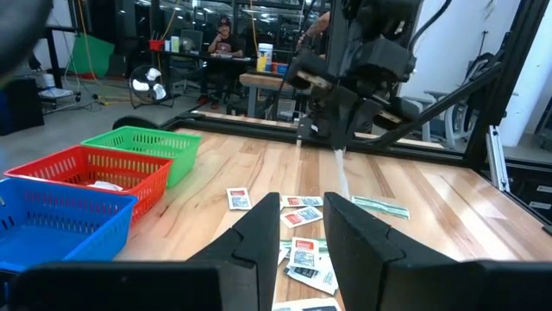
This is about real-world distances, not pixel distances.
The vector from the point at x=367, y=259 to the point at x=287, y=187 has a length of 16.1 in.
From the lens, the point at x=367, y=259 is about 2.6 in away.
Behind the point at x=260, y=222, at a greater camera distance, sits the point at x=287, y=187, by 15.7 in.
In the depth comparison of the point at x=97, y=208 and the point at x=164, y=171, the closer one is the point at x=97, y=208.
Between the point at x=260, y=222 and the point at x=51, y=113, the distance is 171.7 in.
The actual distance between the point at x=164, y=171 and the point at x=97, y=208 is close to 3.8 in.
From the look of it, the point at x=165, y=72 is 157.6 in from the camera.
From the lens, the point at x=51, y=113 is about 133.6 in away.
